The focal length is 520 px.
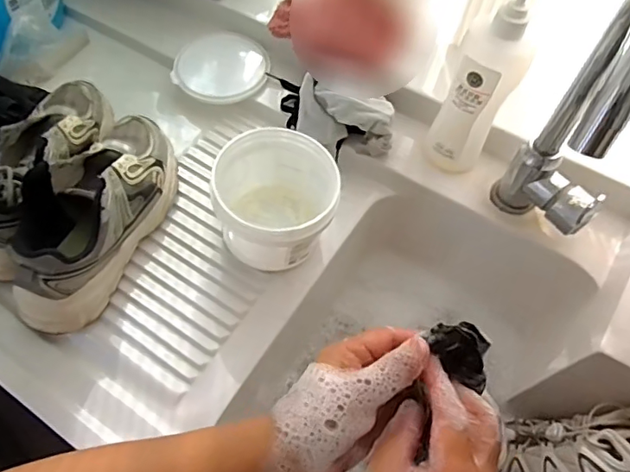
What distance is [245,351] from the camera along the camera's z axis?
0.511 metres

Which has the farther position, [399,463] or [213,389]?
[213,389]

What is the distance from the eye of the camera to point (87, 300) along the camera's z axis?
0.482m

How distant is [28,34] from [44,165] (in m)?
0.274

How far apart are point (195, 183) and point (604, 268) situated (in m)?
0.456

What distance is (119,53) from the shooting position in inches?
34.01

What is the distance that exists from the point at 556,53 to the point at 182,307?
50.0 centimetres

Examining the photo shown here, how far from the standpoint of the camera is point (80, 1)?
76.0 cm

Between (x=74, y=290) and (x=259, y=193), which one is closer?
(x=74, y=290)

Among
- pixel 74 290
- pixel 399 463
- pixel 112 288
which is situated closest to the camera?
pixel 399 463

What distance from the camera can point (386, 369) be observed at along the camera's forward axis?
32.4 centimetres

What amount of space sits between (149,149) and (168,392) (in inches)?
10.28

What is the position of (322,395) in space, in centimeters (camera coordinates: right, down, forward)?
(0.4, 9.9, 32.0)

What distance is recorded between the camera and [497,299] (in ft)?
2.169

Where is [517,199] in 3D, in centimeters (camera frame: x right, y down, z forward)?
(21.7, -3.8, 59.1)

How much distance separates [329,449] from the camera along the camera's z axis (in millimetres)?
318

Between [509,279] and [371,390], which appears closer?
[371,390]

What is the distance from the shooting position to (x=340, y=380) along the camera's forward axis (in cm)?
32.5

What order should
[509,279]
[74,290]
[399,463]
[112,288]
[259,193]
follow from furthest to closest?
[509,279] → [259,193] → [112,288] → [74,290] → [399,463]

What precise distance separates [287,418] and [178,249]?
29.5cm

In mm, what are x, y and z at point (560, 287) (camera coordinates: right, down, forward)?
(280, 61, 628)

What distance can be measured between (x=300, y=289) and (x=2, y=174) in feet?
1.076

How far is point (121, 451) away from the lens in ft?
1.075
